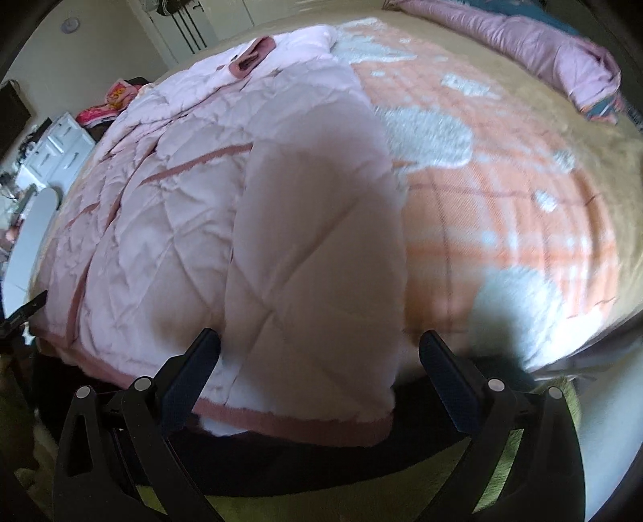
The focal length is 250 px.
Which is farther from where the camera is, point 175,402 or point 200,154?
point 200,154

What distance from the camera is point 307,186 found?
0.122 m

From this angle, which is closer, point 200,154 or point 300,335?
point 300,335

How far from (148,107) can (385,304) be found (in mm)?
451

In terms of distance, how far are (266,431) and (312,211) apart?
0.107 metres

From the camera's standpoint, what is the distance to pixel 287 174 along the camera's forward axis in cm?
13.0

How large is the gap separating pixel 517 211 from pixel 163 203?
0.248 meters

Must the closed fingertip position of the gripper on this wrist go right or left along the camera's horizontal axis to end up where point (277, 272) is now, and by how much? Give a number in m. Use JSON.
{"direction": "left", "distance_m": 0.020}

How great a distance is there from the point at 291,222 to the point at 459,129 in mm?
159

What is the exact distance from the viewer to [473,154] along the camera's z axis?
14.0cm

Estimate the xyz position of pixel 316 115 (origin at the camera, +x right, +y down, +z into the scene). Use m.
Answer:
(-0.002, -0.103, 0.148)

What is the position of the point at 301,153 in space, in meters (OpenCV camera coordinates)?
(-0.011, -0.065, 0.135)

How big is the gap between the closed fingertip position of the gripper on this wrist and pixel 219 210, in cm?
9.3

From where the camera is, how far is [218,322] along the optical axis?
112 millimetres

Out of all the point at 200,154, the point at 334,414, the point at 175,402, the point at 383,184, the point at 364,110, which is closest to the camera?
the point at 175,402

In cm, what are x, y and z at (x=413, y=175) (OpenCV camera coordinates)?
(6.0, -5.7, 14.3)

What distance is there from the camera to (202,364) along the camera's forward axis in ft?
0.291

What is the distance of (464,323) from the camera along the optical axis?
0.109 m

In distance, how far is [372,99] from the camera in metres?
0.202

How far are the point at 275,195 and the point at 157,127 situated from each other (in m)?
0.380

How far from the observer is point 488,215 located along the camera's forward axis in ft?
0.394

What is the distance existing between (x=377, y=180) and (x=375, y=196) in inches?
0.43

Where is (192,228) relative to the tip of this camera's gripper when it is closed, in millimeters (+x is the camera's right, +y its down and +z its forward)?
(-78, -58, 6)

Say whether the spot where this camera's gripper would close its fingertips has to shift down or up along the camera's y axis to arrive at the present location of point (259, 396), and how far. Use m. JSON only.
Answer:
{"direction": "down", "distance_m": 0.023}

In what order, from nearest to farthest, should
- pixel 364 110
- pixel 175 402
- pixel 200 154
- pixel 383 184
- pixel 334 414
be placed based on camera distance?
1. pixel 175 402
2. pixel 334 414
3. pixel 383 184
4. pixel 364 110
5. pixel 200 154

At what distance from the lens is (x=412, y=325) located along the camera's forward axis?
0.114 m
